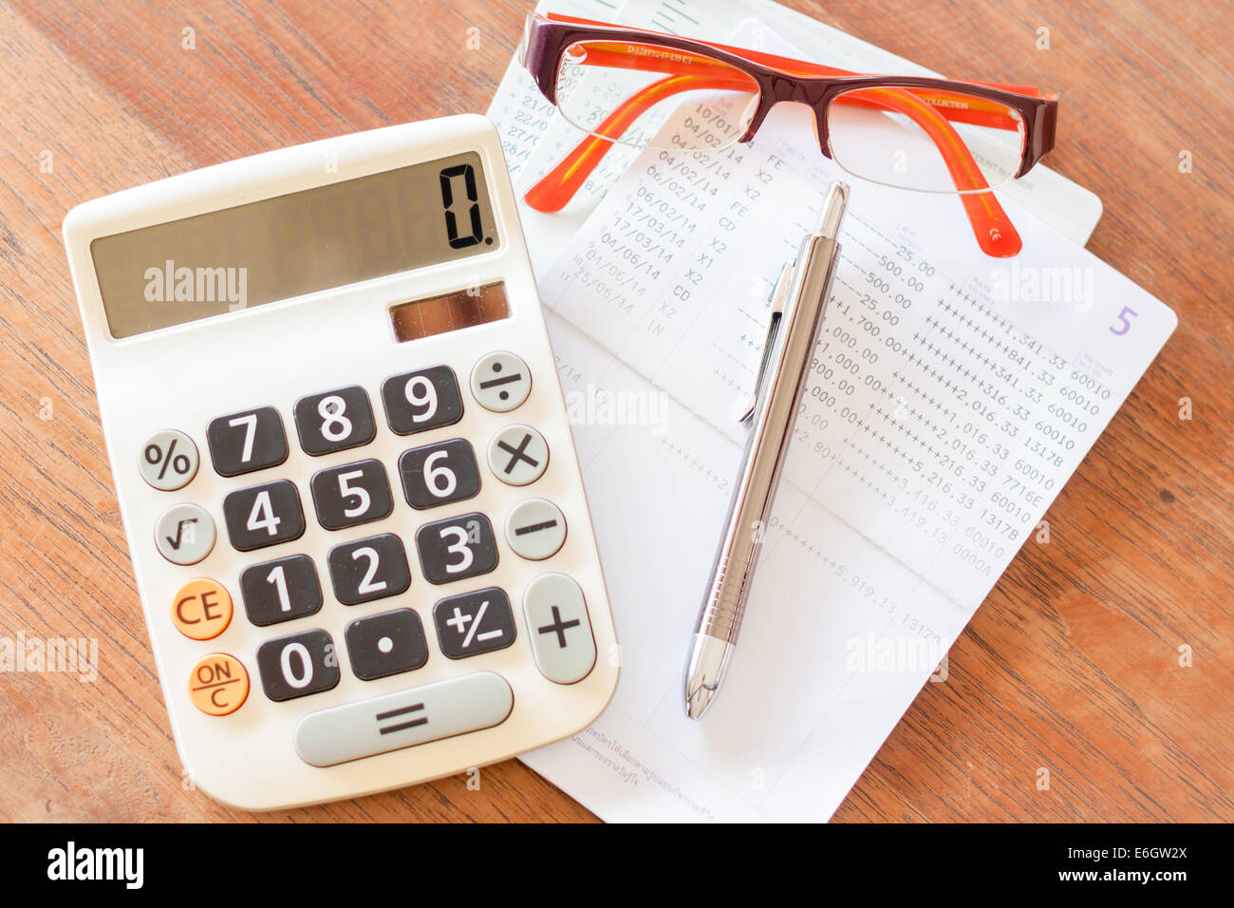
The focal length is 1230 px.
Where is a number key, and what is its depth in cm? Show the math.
Location: (368, 568)
Edges: (329, 578), (406, 559)
Apparent span = sqrt((406 - 329)**2 + (578 - 559)**2) = 79 px
True span ~ 1.8 cm
Distance from the camera = focal length * true span / apparent span = 1230 * 1.8 / 79 = 28.0 cm
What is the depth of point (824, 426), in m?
0.321
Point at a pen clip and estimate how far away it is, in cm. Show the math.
Location: (770, 337)
Edges: (747, 422), (789, 262)
Apparent span = sqrt((789 - 747)**2 + (422 - 262)**2) = 165 px
True span ~ 4.2 cm
Distance from the camera = focal length * true span / apparent span = 1230 * 4.2 / 165 = 31.3 cm
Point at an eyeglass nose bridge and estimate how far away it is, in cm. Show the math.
Location: (794, 95)
Edges: (759, 99), (826, 107)
Apparent span = sqrt((826 - 759)**2 + (107 - 99)**2) = 67 px
True span ~ 1.8 cm
Distance from the camera = focal length * true span / apparent span = 1230 * 1.8 / 67 = 33.0 cm
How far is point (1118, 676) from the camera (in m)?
0.319
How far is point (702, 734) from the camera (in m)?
0.307
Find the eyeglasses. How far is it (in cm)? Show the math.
Location: (756, 83)
Edges: (522, 61), (1048, 150)
Apparent span = sqrt((1048 - 522)**2 + (150 - 61)**2) = 533 px
True span ~ 14.2 cm
Distance from the camera = focal length * true span / apparent span = 1230 * 14.2 / 533 = 32.8 cm
